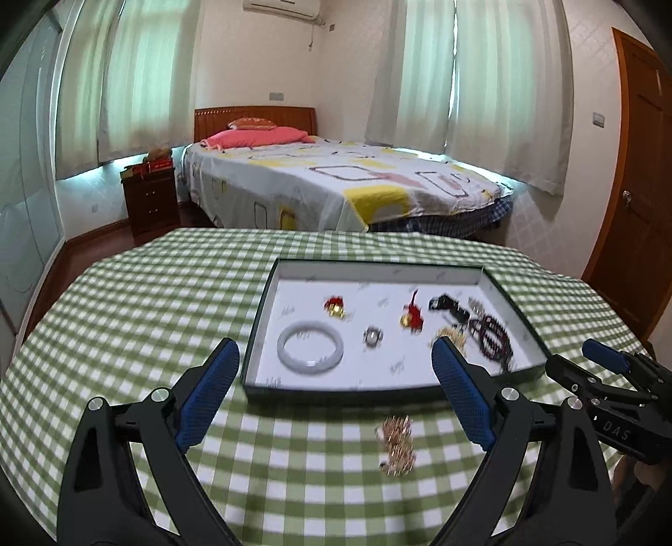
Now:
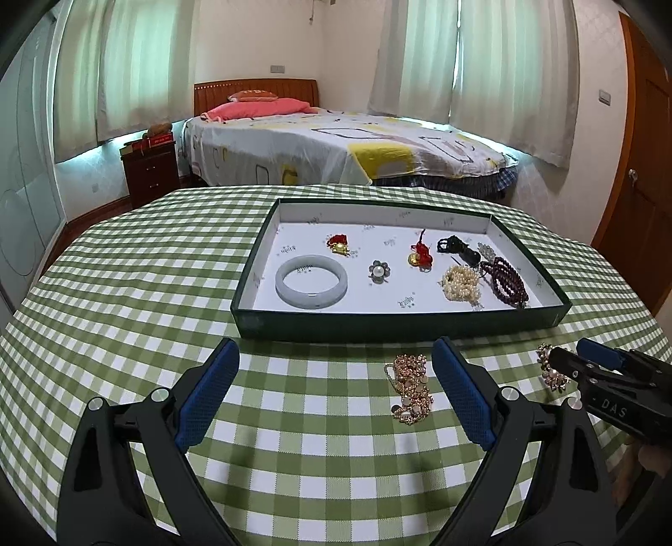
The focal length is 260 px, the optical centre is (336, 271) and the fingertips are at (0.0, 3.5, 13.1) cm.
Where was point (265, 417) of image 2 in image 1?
[273, 472]
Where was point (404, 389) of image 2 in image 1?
[392, 447]
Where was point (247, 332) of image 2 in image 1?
[253, 397]
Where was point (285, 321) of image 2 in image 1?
[287, 388]
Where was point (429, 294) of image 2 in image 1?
[418, 359]
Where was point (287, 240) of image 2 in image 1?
[286, 301]
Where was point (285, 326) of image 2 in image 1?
[287, 393]
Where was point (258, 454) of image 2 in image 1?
[268, 502]
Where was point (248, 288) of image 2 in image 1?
[253, 356]
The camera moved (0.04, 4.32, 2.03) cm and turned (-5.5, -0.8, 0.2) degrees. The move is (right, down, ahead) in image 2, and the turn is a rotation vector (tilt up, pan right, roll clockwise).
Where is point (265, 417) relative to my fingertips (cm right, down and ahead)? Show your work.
Match in image 1: (273, 472)
Lens distortion: too large to triangulate
Depth by eye ≈ 13.8 cm
Right of the camera ≈ -4.4 cm
Down from the camera ≈ 9.1 cm
Offset = (right, down, depth) - fingertips = (-4.4, 9.1, 13.8) - (0.0, 3.5, 13.1) = (-4.4, 5.6, 0.7) cm
Would the fingertips close on that exact spot? no
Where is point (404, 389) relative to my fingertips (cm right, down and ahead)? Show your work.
Match in image 1: (392, 447)
Lens distortion: too large to triangulate
Depth by eye ≈ 15.8 cm
Right of the camera ≈ 4.6 cm
Down from the camera ≈ 8.0 cm
Offset = (right, down, depth) - fingertips = (4.6, 8.0, 15.8) - (0.0, 3.5, 13.1) = (4.6, 4.5, 2.7) cm
Would the fingertips close on that exact spot? no
